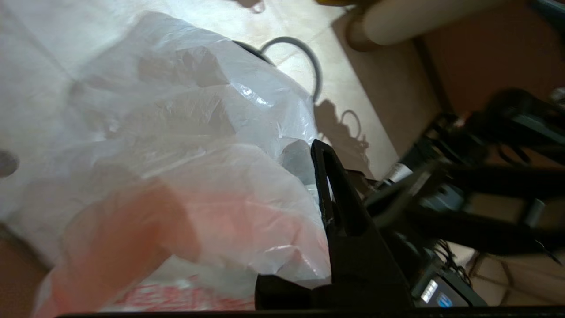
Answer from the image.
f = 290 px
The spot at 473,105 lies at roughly 118 cm from the camera.
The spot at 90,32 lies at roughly 69 cm from the camera.
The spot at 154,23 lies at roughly 75 cm from the camera.
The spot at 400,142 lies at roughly 121 cm from the camera.
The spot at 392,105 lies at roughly 119 cm from the camera.
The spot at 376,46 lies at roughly 104 cm from the camera.
